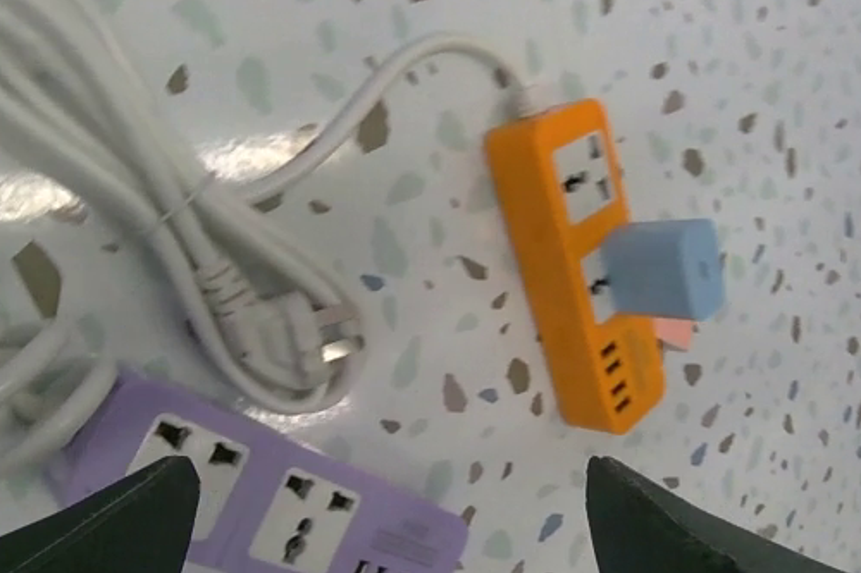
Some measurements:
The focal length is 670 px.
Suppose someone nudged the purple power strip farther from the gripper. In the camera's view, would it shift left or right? Left
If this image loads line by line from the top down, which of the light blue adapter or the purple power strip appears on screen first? The light blue adapter
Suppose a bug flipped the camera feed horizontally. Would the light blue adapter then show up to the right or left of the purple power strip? Left
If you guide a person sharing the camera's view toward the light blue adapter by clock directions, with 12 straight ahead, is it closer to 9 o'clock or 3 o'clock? 3 o'clock
